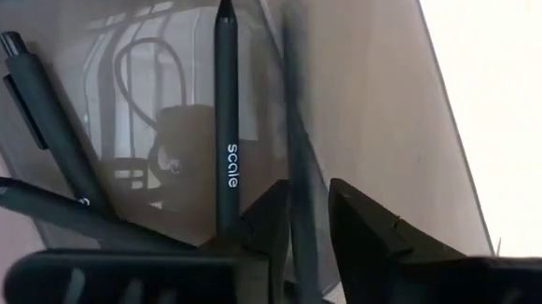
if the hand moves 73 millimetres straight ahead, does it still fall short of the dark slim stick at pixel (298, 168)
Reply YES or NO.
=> NO
